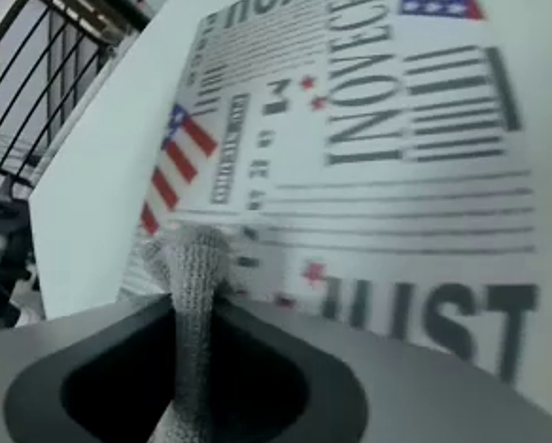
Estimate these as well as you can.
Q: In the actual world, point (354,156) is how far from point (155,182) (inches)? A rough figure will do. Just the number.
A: 4
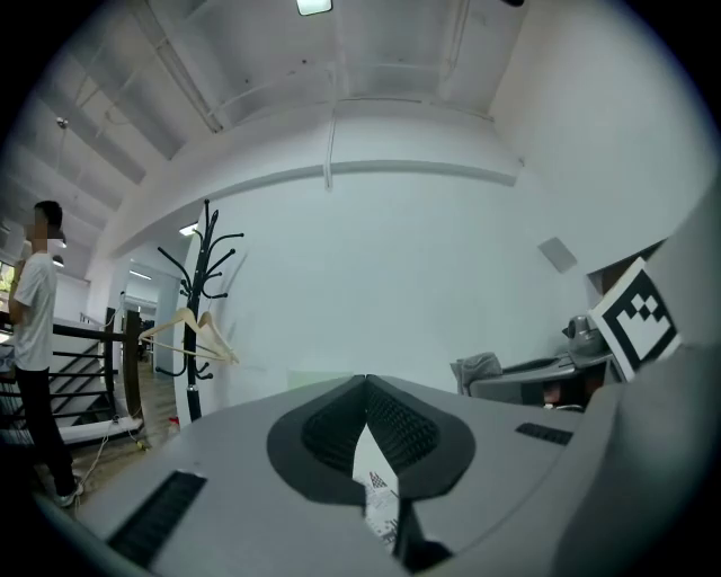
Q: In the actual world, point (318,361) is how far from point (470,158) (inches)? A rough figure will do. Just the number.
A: 58
